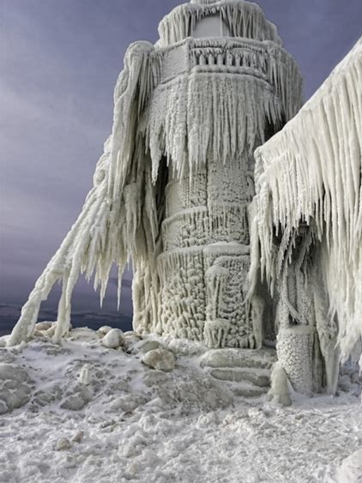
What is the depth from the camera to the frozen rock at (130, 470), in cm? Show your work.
Edge pixels: (130, 461), (130, 480)
True size across the view ≈ 16.8 cm
Apparent size = 480 − 461 = 19 px
Focal length ≈ 410 px
Depth = focal length × true size ÷ apparent size = 410 × 16.8 ÷ 19 = 362.5 cm
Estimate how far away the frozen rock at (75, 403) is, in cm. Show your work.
Edge pixels: (61, 406), (85, 401)
True size across the view ≈ 34.6 cm
Apparent size = √((85 − 61)² + (406 − 401)²) = 25 px
Depth = focal length × true size ÷ apparent size = 410 × 34.6 ÷ 25 = 567.4 cm
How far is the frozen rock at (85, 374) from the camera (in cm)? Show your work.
Edge pixels: (87, 364), (83, 385)
True size across the view ≈ 32.3 cm
Apparent size = √((87 − 83)² + (385 − 364)²) = 21 px
Depth = focal length × true size ÷ apparent size = 410 × 32.3 ÷ 21 = 630.6 cm
